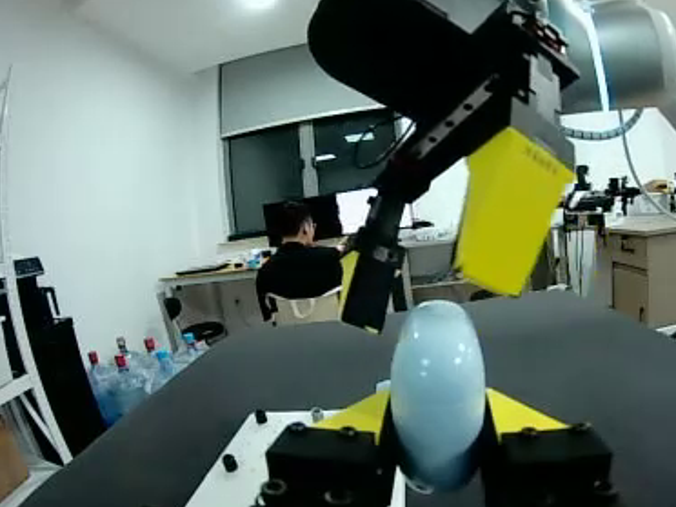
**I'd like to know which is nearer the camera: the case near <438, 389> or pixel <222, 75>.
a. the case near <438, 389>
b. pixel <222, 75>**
a

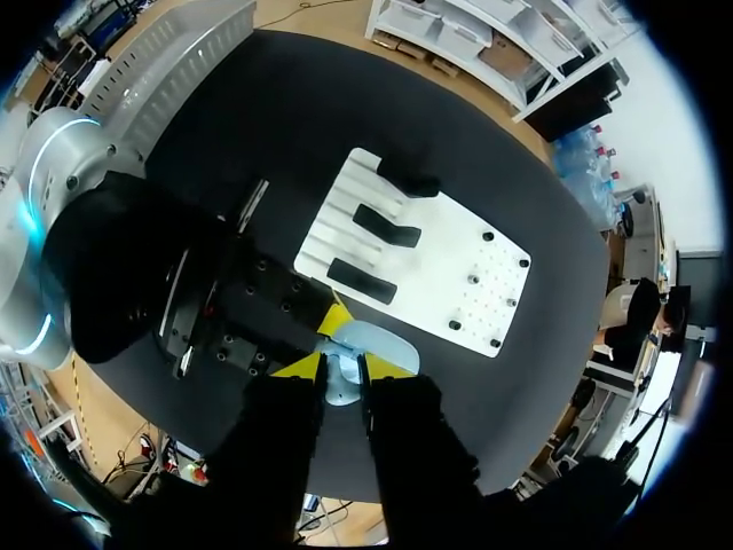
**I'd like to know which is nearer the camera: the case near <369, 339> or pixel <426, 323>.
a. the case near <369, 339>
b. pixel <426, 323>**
a

